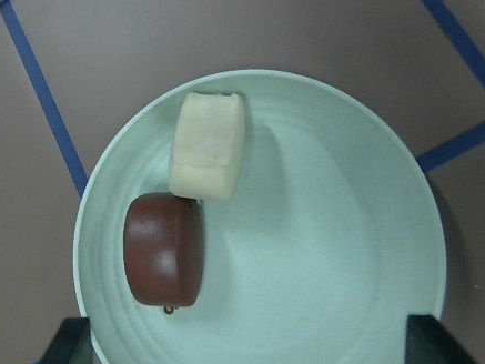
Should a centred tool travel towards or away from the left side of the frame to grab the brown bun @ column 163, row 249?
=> towards
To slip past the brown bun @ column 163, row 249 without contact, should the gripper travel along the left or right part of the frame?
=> right
